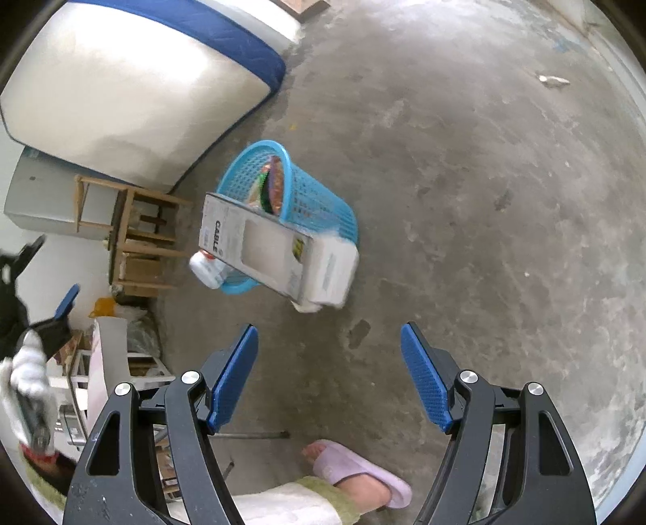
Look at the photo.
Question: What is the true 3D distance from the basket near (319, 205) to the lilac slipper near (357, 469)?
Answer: approx. 51.9 cm

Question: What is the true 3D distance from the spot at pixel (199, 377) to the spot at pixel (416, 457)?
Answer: approx. 47.6 cm

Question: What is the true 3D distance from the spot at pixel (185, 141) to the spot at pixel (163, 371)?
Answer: approx. 139.4 cm

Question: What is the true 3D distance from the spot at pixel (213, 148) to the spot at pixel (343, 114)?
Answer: approx. 85.2 cm

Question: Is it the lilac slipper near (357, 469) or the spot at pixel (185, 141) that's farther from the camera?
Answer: the spot at pixel (185, 141)

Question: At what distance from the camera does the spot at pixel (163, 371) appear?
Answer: approx. 124.1 cm

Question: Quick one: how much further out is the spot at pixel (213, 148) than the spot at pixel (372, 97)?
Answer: approx. 57.3 cm

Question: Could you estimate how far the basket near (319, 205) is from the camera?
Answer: approx. 40.5 cm

